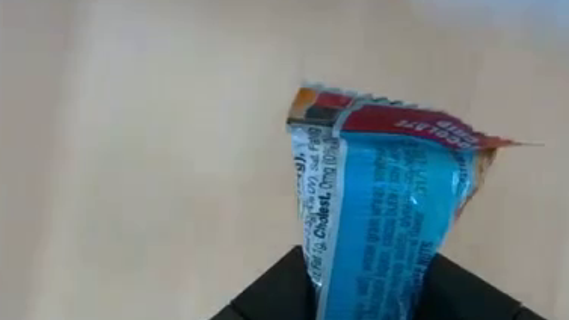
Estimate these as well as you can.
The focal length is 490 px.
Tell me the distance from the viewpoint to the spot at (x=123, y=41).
around 17.0 centimeters
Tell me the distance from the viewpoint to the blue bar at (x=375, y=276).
around 8.0 centimeters
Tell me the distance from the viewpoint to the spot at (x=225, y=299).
around 17.4 centimeters
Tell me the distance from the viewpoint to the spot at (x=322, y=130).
around 8.1 centimeters
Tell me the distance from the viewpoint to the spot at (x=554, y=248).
around 17.5 centimeters
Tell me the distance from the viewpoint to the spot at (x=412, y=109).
around 8.8 centimeters
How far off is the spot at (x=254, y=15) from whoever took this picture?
around 17.0 centimeters
